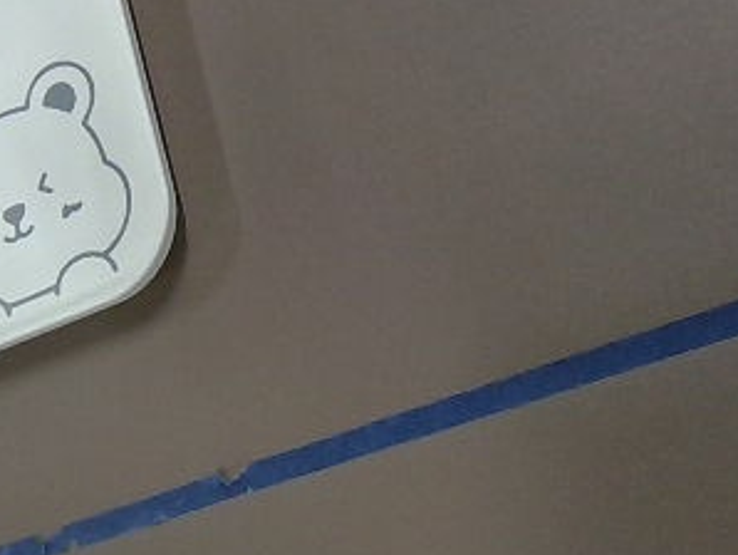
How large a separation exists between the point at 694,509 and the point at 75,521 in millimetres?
219

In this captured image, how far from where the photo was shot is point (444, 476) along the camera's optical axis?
0.371 m

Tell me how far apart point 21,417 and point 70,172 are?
9.6cm

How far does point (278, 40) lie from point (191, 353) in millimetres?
117

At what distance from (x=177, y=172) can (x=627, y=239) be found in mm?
166

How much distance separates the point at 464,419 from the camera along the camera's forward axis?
371 millimetres

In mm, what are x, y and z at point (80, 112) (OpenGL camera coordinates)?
(-112, 64, -439)

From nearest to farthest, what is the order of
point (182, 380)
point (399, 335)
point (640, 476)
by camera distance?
point (640, 476), point (399, 335), point (182, 380)

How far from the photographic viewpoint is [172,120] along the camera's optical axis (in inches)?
16.76

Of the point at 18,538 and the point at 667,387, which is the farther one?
the point at 18,538

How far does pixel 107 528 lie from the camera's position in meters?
0.413

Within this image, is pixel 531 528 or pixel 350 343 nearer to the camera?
pixel 531 528

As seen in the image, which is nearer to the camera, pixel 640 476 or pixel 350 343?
pixel 640 476

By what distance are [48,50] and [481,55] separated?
0.177m

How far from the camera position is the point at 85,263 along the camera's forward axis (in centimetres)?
42.8

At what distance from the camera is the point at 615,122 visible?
0.365m

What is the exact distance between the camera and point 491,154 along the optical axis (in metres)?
0.379

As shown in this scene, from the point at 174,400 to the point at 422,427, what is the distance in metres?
0.094

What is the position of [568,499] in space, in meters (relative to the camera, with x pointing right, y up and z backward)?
(0.061, -0.068, -0.356)

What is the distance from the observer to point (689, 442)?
0.345 meters

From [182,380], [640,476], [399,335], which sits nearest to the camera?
[640,476]

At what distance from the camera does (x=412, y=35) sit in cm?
39.5

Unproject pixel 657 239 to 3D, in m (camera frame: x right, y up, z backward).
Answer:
(0.089, 0.012, -0.356)
